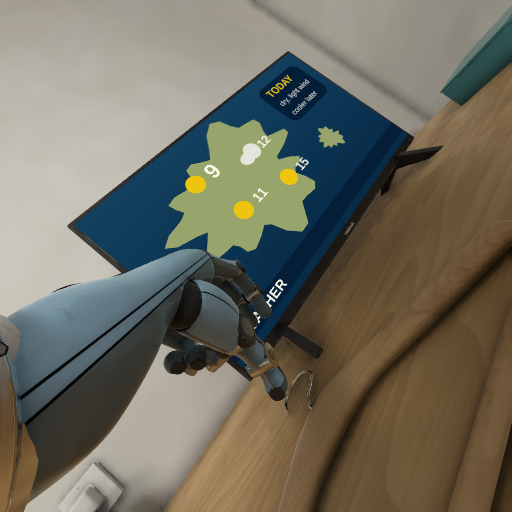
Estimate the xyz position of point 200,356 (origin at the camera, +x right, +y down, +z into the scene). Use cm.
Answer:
(-3.7, 6.7, 13.8)

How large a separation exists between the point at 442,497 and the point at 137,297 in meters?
0.177

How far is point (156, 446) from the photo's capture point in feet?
1.487

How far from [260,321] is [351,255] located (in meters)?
0.278

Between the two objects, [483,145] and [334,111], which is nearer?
[483,145]

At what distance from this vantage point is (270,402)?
1.112 feet

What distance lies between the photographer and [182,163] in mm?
446

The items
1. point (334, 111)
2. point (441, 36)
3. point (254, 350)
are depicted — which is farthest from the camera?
point (441, 36)

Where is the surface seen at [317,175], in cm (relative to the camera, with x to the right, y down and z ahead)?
(14.4, -18.8, 48.3)

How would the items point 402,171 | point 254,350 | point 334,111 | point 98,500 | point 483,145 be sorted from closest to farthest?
point 254,350, point 483,145, point 98,500, point 334,111, point 402,171

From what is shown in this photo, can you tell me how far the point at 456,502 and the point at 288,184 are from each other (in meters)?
0.462

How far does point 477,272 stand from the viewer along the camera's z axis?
165 millimetres

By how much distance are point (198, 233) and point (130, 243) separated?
0.408ft

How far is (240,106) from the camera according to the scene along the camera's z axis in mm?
511

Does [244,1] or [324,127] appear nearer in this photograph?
[324,127]

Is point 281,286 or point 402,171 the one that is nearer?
point 281,286

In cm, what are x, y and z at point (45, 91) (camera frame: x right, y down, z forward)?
(-67.8, -53.0, 66.5)

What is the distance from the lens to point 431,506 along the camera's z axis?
106 millimetres

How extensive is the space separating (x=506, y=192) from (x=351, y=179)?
1.017ft

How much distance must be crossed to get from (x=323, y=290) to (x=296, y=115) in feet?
1.465

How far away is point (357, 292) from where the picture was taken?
1.109 ft

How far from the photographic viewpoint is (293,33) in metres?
0.908

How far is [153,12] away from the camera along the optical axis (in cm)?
83.1
